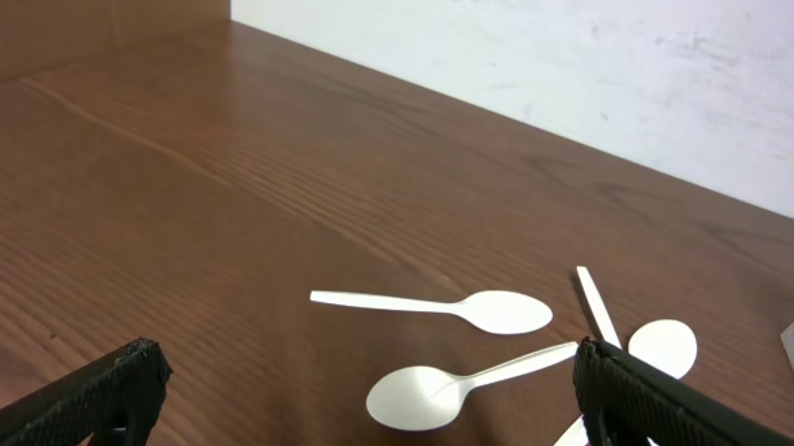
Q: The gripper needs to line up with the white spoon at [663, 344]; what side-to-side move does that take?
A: Best guess: 0.214 meters right.
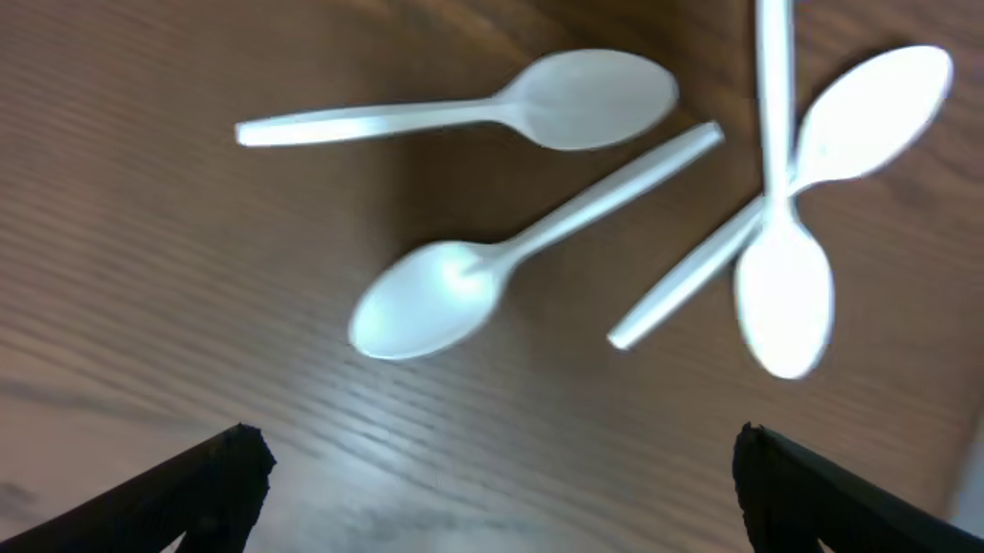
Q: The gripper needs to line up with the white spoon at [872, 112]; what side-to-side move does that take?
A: Best guess: 0.152 meters right.
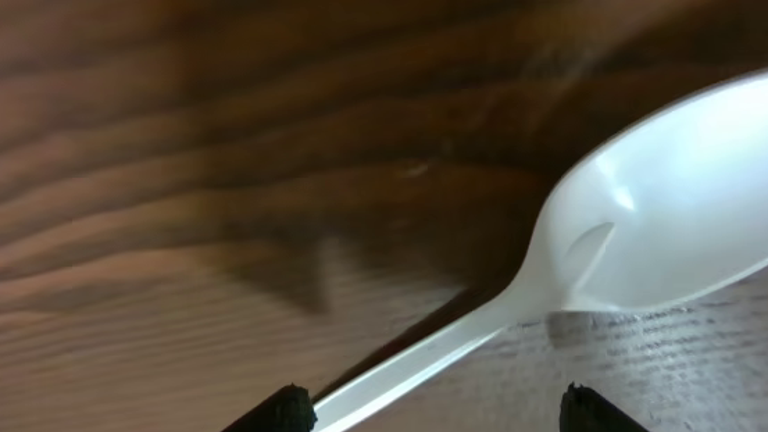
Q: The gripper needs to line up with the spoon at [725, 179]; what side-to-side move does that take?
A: Best guess: 0.053 meters right.
